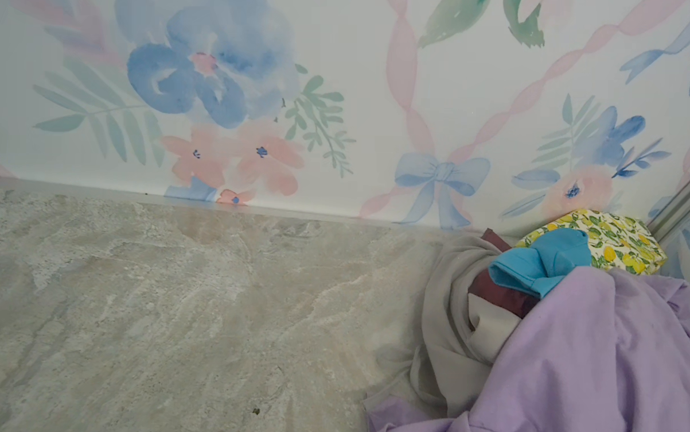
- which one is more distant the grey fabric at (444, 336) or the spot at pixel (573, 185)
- the spot at pixel (573, 185)
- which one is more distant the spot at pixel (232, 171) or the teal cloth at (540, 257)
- the spot at pixel (232, 171)
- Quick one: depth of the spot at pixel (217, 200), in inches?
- about 19.6in
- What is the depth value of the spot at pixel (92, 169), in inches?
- about 17.8in
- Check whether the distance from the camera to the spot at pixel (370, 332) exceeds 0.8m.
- no
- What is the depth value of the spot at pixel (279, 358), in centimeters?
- about 34.8cm
